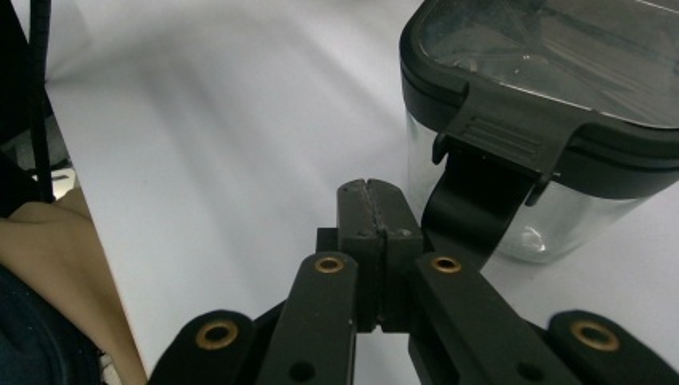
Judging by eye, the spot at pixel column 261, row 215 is 7.0 inches from the camera.
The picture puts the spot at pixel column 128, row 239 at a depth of 7.5 inches.
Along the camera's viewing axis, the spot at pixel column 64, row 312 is 7.4 inches out.
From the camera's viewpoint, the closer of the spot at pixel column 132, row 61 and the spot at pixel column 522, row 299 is the spot at pixel column 522, row 299.
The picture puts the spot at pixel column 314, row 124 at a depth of 7.8 inches.
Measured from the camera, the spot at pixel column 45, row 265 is 8.2 inches away.
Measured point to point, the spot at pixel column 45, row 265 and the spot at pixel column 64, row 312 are 1.6 inches apart.
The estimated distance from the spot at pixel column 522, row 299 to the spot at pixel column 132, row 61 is 11.6 inches.
